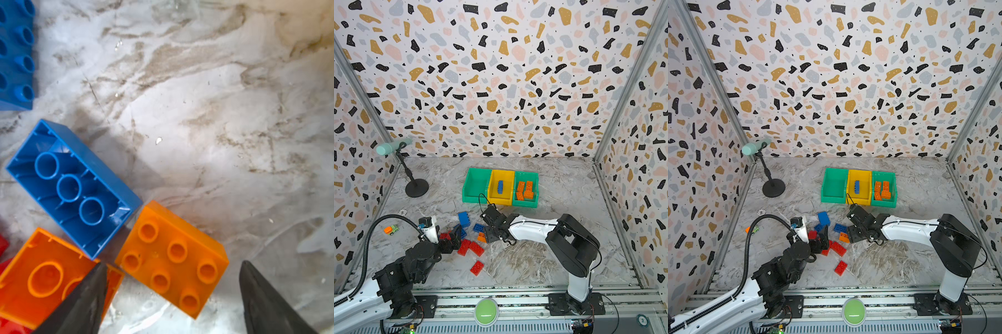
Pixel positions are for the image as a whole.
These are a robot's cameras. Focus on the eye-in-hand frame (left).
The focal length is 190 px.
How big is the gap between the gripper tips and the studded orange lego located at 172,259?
Approx. 1.3 centimeters
